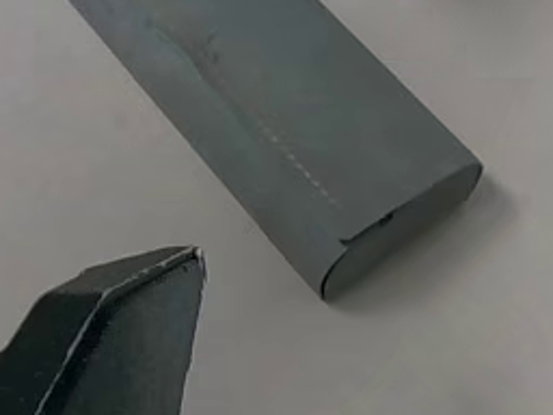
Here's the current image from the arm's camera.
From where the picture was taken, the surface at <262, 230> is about 23.1 centimeters away.
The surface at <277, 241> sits 22.6 centimeters from the camera.
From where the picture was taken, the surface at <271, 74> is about 23.3 centimeters away.
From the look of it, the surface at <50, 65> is 25.4 centimeters from the camera.
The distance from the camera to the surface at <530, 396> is 20.9 centimeters.
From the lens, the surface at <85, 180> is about 23.6 centimeters away.
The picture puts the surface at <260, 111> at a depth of 22.6 centimeters.
